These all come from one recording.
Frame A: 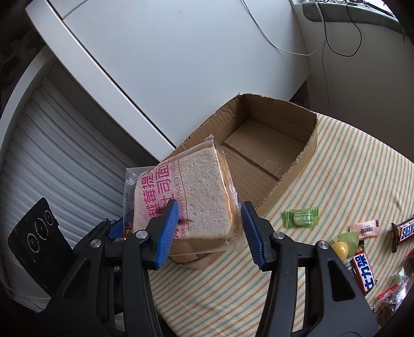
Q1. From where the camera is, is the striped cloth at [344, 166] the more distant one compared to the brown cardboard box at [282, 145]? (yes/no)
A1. No

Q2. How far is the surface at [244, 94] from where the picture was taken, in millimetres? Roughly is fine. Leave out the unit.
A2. 274

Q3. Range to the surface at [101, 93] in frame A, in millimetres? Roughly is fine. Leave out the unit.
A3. 184

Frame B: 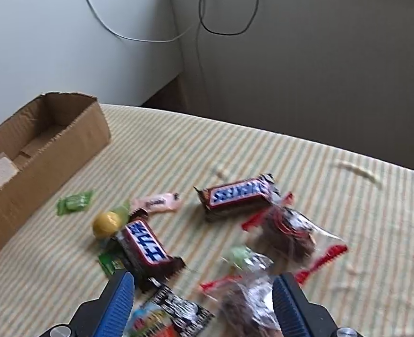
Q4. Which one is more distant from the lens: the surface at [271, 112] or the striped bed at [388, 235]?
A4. surface at [271, 112]

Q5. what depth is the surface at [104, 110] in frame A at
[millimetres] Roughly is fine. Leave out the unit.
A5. 200

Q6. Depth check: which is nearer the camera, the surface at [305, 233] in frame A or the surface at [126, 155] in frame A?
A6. surface at [305, 233] in frame A

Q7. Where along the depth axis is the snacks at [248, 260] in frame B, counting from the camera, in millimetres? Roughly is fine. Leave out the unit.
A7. 213

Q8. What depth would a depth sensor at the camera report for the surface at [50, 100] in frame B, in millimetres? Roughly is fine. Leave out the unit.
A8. 423

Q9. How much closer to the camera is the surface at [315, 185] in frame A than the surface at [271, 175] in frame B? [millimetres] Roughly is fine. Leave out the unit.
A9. 103

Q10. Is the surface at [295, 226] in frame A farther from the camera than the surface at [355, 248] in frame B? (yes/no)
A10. No

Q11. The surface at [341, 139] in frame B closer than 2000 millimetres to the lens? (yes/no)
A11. Yes

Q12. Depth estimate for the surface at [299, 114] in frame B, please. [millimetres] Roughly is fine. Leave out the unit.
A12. 729

